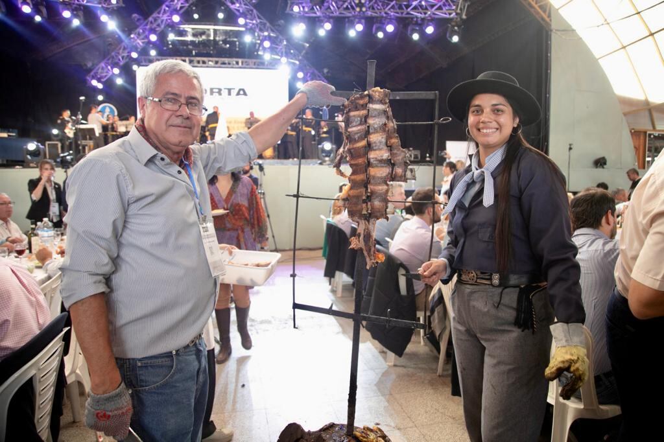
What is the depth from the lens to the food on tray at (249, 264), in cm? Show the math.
Edge pixels: (228, 264), (270, 264)
Actual size across the line of sight: about 28.9 cm
Size in the image = 270 - 228 = 42 px
Focal length: about 440 px
Distance = focal length * actual size / size in the image = 440 * 28.9 / 42 = 302.8 cm
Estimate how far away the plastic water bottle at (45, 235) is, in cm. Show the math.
Edge pixels: (44, 218), (51, 249)
Actual size across the line of sight: about 24.3 cm
Size in the image = sqrt((51 - 44)^2 + (249 - 218)^2) = 32 px
Distance = focal length * actual size / size in the image = 440 * 24.3 / 32 = 334.1 cm
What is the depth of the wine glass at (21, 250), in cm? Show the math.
Edge pixels: (27, 240), (22, 261)
Actual size across the line of sight: about 16.0 cm
Size in the image = sqrt((27 - 22)^2 + (261 - 240)^2) = 22 px
Distance = focal length * actual size / size in the image = 440 * 16.0 / 22 = 320.0 cm
